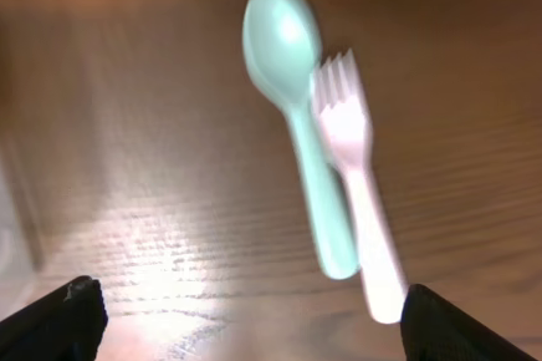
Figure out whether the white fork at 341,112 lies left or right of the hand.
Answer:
Right
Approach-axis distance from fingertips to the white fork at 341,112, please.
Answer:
5.2 in
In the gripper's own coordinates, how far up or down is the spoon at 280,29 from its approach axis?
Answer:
Up by 2.0 in
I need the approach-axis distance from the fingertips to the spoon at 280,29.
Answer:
5.0 in
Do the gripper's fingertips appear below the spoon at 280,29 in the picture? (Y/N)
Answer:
Y
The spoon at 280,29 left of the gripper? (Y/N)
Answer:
N
